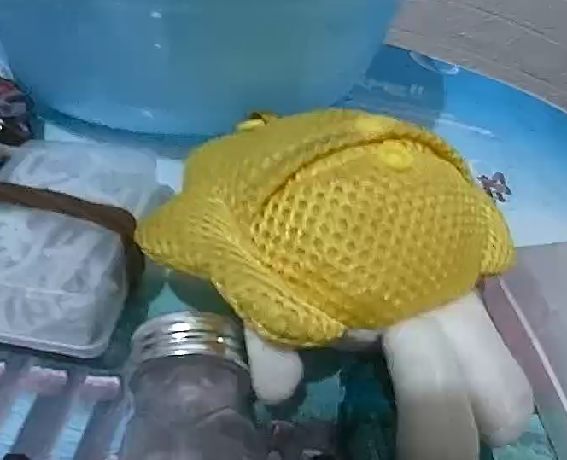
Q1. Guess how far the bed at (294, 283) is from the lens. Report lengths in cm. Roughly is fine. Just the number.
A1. No bed in this image.

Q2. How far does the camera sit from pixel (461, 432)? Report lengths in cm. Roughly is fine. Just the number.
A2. 11

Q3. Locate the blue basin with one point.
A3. (175, 6)

